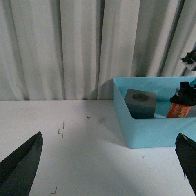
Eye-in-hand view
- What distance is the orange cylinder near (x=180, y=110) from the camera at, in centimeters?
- 42.6 centimeters from the camera.
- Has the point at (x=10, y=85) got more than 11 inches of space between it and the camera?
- yes
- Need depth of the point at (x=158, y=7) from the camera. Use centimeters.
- The camera is 48.3 centimeters from the point at (x=158, y=7).
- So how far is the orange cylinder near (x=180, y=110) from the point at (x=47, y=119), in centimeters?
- It's about 38.9 centimeters.
